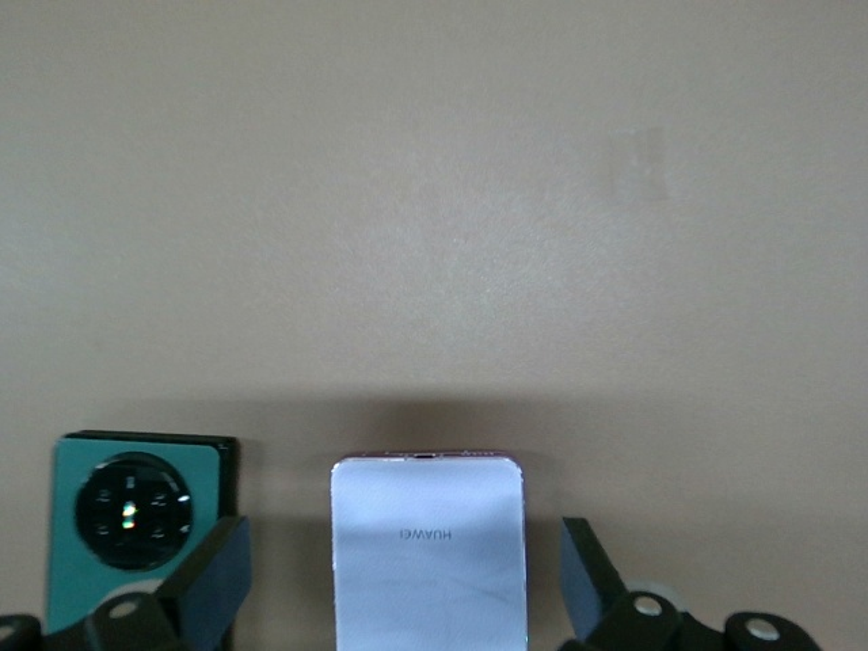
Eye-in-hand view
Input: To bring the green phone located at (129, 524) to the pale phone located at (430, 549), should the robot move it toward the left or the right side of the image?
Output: right
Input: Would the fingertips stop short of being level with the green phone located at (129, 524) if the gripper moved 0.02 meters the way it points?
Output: Yes.
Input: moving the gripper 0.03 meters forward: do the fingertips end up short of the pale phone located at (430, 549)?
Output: No.
